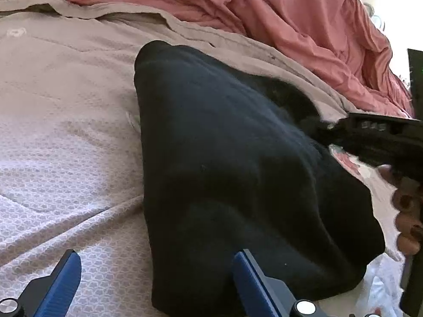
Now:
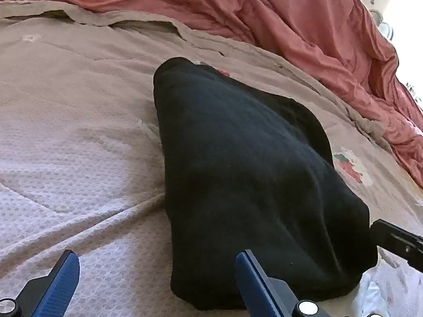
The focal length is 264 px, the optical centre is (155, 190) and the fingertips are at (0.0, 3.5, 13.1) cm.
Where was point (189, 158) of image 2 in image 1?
[175, 153]
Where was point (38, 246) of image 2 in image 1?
[16, 250]
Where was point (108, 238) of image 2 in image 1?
[93, 239]
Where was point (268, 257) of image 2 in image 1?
[263, 257]
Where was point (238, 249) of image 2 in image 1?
[237, 248]
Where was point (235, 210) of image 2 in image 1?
[223, 207]
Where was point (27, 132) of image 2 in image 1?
[10, 127]
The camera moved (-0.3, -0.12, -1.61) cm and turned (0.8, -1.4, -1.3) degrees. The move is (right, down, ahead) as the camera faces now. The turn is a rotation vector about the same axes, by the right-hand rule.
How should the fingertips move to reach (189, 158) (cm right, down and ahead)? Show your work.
In image 1: (175, 153)
Lens distortion: small
With the camera's turn undone = (175, 153) rotated by (-0.8, 1.4, 1.3) degrees = (182, 157)
Parallax in x = 182 - 189 = -7 px, too small to triangulate
Depth ≈ 17.0 cm
Right of the camera = (x - centre x) · depth / focal length = (189 - 155) · 17.0 / 264 = 2.2 cm
Down from the camera = (y - centre y) · depth / focal length = (158 - 190) · 17.0 / 264 = -2.1 cm
From the fingertips = (right, down, depth) - fingertips = (2.2, -2.1, 17.0) - (0.0, 3.5, 13.1) = (2.2, -5.6, 3.9) cm
Would closing now pinch that exact spot? no
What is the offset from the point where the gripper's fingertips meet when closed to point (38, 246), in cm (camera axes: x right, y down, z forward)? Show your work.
In image 1: (16, 250)
Lens distortion: too large to triangulate
Depth ≈ 14.8 cm
Right of the camera ≈ -7.2 cm
Down from the camera ≈ 3.5 cm
From the fingertips = (right, down, depth) - fingertips = (-7.2, 3.5, 14.8) - (0.0, 3.5, 13.1) = (-7.2, 0.0, 1.7) cm
Would closing now pinch that exact spot? no
